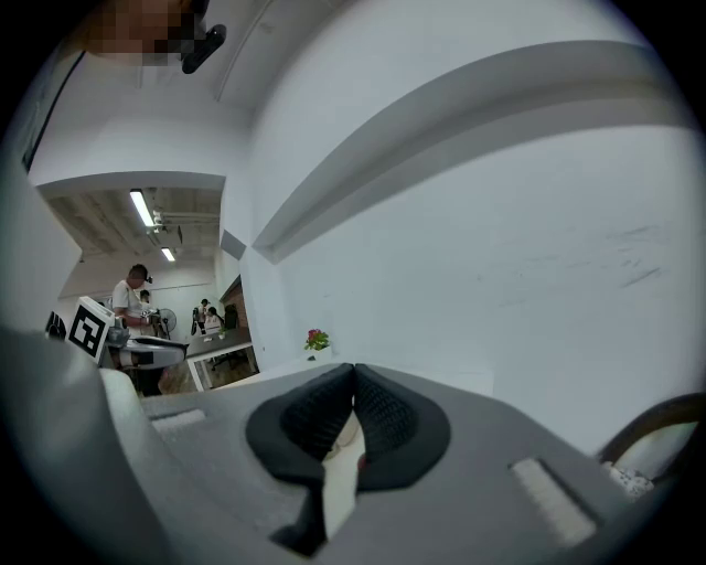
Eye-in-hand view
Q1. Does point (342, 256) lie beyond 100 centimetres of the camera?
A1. No.

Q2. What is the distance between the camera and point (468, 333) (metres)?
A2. About 0.391 metres from the camera.

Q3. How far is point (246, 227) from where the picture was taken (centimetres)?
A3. Looks like 108.4 centimetres.

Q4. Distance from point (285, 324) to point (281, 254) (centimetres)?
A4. Roughly 52.2 centimetres in a straight line.

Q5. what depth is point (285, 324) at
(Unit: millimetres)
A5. About 1175 millimetres from the camera.

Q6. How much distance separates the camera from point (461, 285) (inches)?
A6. The depth is 15.7 inches.

